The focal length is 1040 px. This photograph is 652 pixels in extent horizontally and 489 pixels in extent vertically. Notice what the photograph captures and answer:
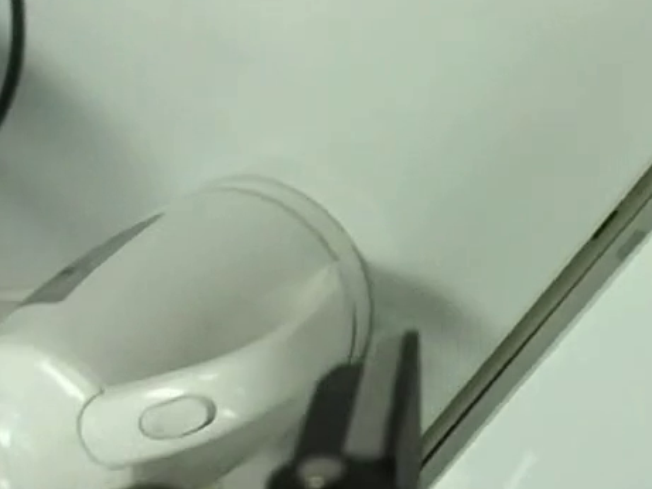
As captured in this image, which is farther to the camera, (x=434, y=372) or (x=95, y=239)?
(x=95, y=239)

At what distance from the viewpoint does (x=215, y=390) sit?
0.539 meters

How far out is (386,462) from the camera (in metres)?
0.122

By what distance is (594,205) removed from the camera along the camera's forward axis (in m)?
0.636

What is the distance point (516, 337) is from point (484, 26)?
20.7cm

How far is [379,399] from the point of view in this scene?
13.7 centimetres

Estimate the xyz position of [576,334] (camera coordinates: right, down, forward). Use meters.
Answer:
(0.124, 0.045, 0.505)

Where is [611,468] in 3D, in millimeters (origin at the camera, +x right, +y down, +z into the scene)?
(143, 114, 506)

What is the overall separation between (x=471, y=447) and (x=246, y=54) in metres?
0.322

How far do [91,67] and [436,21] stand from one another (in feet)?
0.853

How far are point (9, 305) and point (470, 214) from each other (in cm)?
38.3

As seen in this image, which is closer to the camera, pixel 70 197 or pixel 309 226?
pixel 309 226

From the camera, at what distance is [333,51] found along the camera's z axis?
692mm

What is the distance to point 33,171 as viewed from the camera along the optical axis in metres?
0.819

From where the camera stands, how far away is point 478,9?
0.644 m

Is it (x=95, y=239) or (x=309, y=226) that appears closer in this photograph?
(x=309, y=226)

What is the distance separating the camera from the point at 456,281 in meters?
0.686

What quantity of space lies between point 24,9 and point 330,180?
0.256 metres

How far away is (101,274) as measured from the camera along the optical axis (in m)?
0.615

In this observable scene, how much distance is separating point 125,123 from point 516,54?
294mm

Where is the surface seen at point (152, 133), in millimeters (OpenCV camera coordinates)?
(-119, -78, 769)
